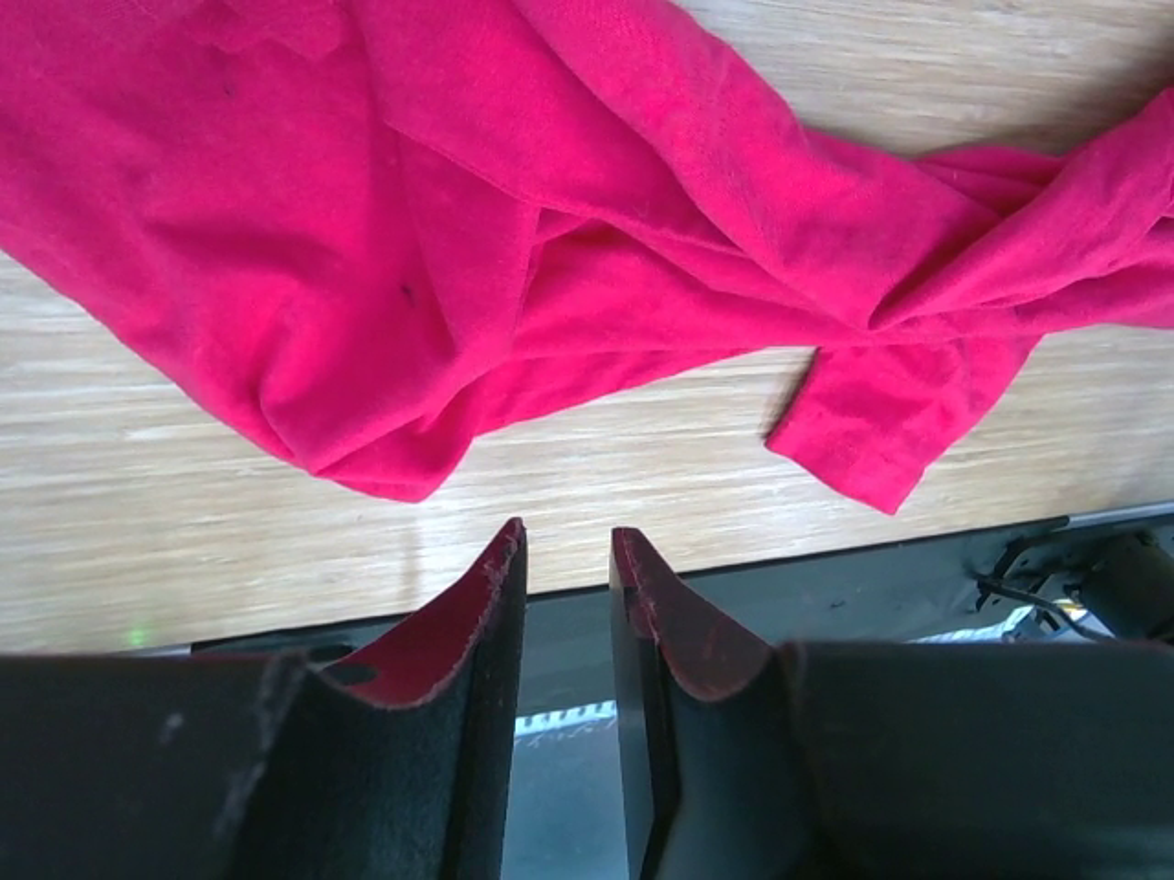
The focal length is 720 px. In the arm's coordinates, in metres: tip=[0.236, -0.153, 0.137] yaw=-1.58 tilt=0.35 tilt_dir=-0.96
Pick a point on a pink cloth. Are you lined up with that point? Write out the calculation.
Pink cloth: at (397, 230)
Where the gripper would land: (497, 344)
Offset right in the image ≈ -0.022 m
Offset up in the image ≈ 0.019 m
Image right, in the arm's axes = (cos(yaw), sin(yaw)) = (cos(-1.58), sin(-1.58)) = (-0.009, -1.000)
Image up, in the arm's axes = (-sin(yaw), cos(yaw)) = (1.000, -0.009)
Move = offset right × image right + offset up × image up = -0.022 × (-0.009, -1.000) + 0.019 × (1.000, -0.009) = (0.019, 0.022) m
New position = tip + move = (0.236, -0.153) + (0.019, 0.022) = (0.255, -0.131) m
Length of the move = √(0.019² + 0.022²) = 0.029 m
Lined up (within 0.02 m)? 0.029 ≥ 0.02, so no
